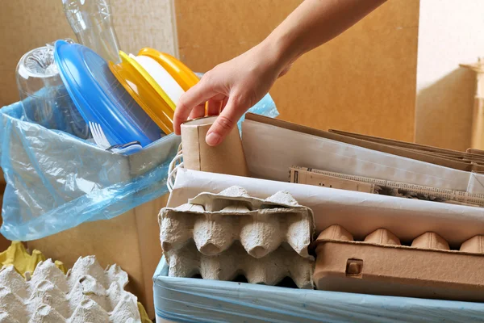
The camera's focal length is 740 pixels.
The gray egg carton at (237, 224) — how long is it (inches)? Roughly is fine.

about 6 inches

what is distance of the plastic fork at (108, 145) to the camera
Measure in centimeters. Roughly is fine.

about 104 centimeters

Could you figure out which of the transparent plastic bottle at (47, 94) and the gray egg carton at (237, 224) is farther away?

the transparent plastic bottle

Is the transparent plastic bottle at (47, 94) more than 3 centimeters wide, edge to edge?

yes

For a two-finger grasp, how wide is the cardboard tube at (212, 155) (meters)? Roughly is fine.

about 0.08 meters

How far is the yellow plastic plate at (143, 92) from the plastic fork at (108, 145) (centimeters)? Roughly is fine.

about 9 centimeters

